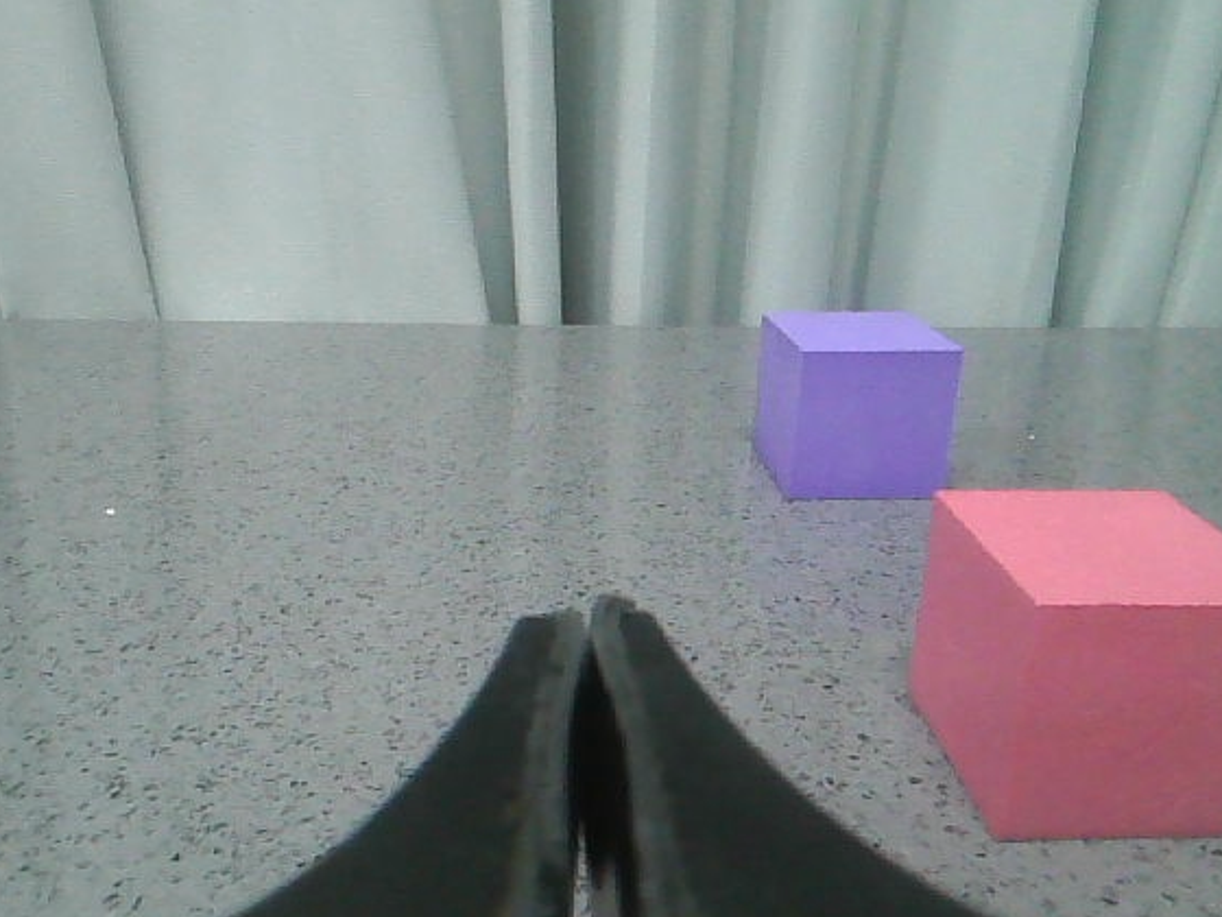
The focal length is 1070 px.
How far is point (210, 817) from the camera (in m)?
0.239
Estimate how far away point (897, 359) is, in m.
0.391
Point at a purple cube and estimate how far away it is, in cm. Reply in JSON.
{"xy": [858, 387], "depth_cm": 39.4}
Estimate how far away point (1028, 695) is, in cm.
22.5
